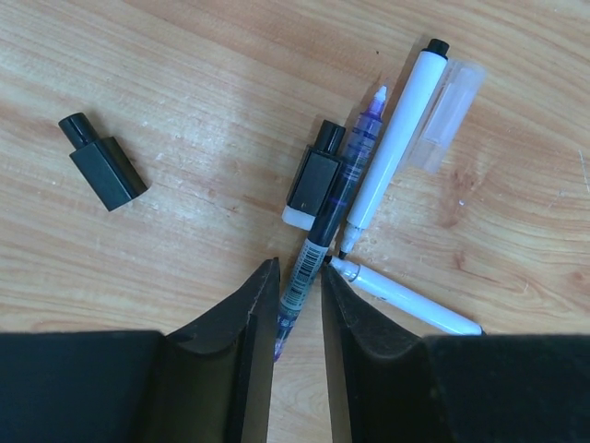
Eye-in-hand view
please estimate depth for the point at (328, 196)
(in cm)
13.3 cm
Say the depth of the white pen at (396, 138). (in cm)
13.1 cm
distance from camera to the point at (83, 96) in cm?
12.5 cm
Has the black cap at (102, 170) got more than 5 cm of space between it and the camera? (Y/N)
Y
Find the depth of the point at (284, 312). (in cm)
15.1 cm
